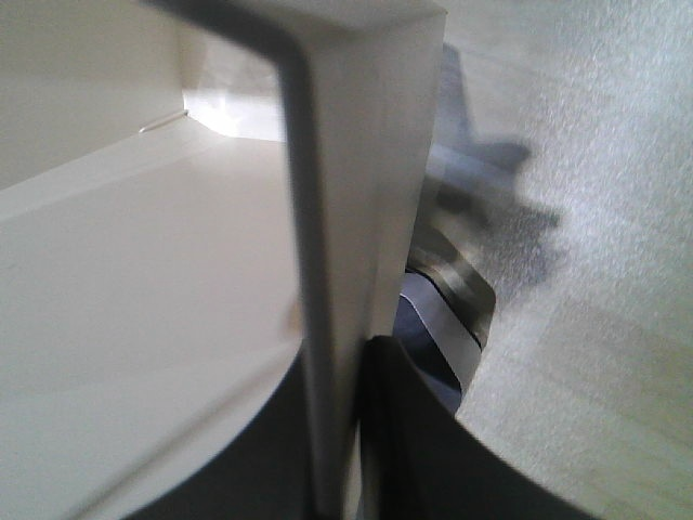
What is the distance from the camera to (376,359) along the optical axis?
0.356 ft

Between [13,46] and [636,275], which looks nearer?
[13,46]

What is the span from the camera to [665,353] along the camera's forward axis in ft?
2.236

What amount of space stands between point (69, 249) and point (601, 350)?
0.646 meters

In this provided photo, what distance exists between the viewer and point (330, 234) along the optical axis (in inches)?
3.01

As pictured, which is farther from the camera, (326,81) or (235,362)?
(235,362)

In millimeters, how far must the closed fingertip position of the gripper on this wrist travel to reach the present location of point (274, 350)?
151

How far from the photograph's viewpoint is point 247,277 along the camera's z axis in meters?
0.328

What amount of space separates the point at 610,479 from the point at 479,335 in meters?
0.265

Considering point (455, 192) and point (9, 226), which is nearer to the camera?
point (9, 226)

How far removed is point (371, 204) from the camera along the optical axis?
0.402ft

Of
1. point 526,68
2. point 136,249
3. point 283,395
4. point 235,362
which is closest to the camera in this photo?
point 283,395

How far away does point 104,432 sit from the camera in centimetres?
21.5

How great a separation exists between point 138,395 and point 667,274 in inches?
25.22

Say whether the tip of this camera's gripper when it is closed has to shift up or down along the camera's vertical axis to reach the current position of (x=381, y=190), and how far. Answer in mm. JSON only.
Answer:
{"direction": "up", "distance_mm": 44}

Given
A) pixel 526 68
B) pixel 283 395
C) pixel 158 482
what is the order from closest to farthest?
pixel 283 395, pixel 158 482, pixel 526 68

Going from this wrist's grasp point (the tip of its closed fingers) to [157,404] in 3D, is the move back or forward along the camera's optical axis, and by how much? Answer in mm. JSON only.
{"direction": "forward", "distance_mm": 108}

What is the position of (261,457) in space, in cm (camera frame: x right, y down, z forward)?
(-1.1, 2.9, 7.2)

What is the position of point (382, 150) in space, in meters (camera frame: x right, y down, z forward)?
(0.009, -0.023, 0.136)

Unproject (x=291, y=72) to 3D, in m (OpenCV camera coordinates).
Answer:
(-0.007, -0.021, 0.065)

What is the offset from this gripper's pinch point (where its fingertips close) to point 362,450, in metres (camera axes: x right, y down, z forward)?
(0.003, 0.007, -0.025)

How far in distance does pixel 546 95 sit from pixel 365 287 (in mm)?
631

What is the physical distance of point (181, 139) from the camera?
562mm

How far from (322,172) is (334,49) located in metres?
0.019

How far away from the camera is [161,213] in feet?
1.294

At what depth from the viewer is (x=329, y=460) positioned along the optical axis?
0.232 ft

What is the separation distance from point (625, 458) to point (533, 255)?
1.012 ft
